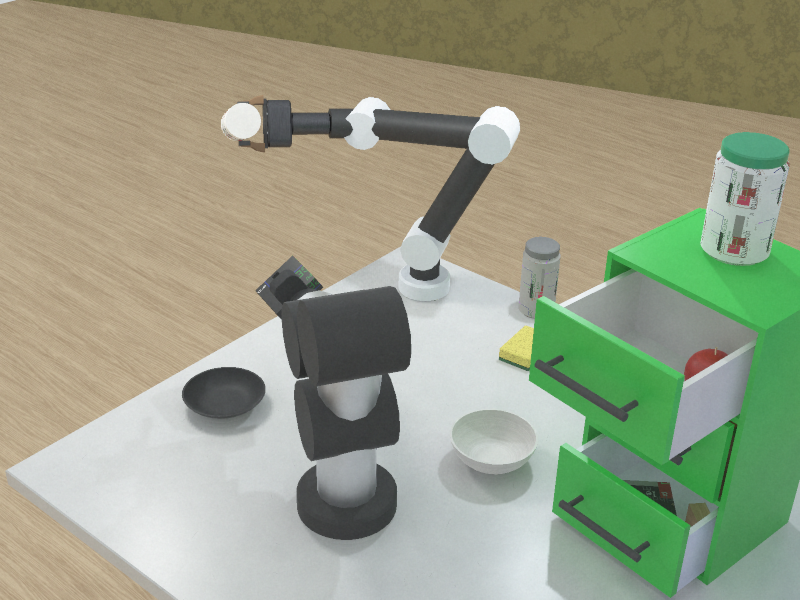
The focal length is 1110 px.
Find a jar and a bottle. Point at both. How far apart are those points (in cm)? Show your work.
Jar: pixel (538, 273), depth: about 194.2 cm
Bottle: pixel (240, 122), depth: about 190.0 cm
Difference in the image plane: about 57.4 cm
Depth difference = 194.2 - 190.0 = 4.2 cm
Distance = sqrt(difference in the image plane^2 + depth difference^2) = sqrt(57.4^2 + 4.2^2) = 57.6 cm
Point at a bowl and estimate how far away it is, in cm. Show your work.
Pixel: (493, 440)
Opposite edges: (451, 441), (537, 441)
Size in pixels = 537 - 451 = 86 px
Real size: about 12.8 cm
Depth = focal length * real size / size in pixels = 1110 * 12.8 / 86 = 165.2 cm
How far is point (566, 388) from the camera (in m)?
1.327
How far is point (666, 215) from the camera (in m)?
4.073
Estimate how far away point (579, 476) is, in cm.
148.6
